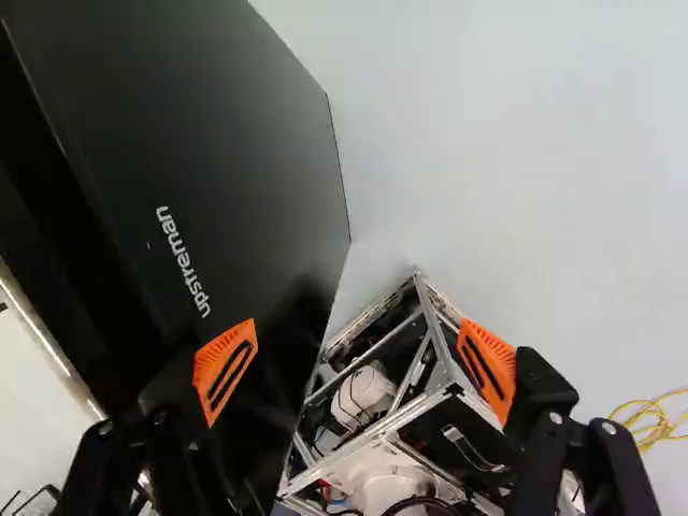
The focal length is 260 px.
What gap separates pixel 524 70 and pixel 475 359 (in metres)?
0.886

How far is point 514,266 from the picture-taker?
0.897 meters

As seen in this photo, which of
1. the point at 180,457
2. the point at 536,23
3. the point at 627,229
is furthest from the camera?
the point at 627,229

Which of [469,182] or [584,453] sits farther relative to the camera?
[469,182]

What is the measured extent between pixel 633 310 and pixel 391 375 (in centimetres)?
97.0

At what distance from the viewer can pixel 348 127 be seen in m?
0.770

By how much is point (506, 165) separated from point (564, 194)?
0.213 metres

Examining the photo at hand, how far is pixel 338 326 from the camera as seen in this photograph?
1060 mm

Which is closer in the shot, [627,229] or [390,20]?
[390,20]

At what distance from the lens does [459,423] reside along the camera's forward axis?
49.7 centimetres

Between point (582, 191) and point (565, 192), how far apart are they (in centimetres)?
4.9

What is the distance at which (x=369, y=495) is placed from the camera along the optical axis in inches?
19.39

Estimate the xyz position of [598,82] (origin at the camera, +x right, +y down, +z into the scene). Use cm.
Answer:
(66.8, -51.1, 67.7)

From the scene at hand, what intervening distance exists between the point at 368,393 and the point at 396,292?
0.389m

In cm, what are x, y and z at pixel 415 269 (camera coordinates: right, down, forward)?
(22.1, 0.2, 93.1)

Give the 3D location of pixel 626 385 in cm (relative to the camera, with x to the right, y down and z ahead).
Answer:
(114.3, 49.1, 104.6)

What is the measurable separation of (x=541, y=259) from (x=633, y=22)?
67.4cm

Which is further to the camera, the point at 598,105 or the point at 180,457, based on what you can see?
the point at 598,105

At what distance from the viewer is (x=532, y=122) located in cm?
73.0

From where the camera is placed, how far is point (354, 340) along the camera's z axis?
0.994 metres

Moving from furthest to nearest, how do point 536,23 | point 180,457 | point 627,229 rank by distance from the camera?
1. point 627,229
2. point 536,23
3. point 180,457

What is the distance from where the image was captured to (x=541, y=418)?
10.3 centimetres

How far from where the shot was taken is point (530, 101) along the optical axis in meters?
0.710
